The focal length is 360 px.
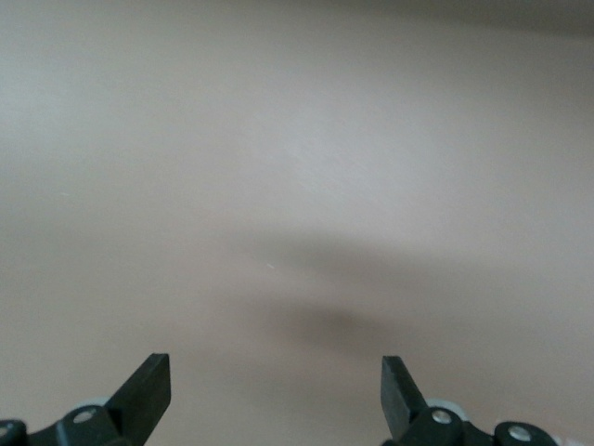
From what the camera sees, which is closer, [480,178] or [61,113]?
[480,178]

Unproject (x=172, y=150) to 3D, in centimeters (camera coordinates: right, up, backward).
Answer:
(-14.9, 9.0, -41.8)

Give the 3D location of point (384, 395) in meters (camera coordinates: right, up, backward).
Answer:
(0.034, -0.067, -0.142)

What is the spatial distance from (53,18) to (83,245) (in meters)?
0.274

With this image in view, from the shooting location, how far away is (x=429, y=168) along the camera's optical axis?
38.1cm

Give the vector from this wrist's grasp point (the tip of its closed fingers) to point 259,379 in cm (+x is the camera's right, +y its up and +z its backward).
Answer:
(-3.8, -11.9, -26.2)

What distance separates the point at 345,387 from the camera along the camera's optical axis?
41.3cm

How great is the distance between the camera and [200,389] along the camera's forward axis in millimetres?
437

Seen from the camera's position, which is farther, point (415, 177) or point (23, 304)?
point (23, 304)

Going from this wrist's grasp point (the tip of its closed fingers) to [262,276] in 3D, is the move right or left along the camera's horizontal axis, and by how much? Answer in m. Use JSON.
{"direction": "left", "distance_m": 0.033}

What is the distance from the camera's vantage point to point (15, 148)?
0.446m

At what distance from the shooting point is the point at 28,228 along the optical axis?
453mm

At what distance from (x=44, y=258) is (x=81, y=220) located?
0.241 feet

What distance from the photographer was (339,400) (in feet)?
1.361

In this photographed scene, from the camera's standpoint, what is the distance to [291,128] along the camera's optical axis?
398mm

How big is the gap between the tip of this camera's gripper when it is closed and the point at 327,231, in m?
0.247

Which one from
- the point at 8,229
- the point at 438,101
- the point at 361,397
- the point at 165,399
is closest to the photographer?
the point at 165,399

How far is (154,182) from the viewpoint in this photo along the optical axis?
42.4cm

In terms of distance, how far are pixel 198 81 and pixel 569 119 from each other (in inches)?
15.51

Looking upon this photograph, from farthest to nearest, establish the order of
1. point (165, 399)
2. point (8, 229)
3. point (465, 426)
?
point (8, 229) > point (165, 399) > point (465, 426)

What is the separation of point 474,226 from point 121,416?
0.365 meters

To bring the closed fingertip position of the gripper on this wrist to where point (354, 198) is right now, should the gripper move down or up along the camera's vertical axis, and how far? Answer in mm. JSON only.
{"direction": "up", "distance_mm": 94}

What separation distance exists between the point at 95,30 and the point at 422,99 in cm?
38.5

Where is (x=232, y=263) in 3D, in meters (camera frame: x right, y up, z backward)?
(-0.078, -0.042, -0.419)

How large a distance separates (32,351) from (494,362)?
0.566 metres

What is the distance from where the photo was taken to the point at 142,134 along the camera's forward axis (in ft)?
1.384

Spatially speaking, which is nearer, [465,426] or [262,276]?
[465,426]
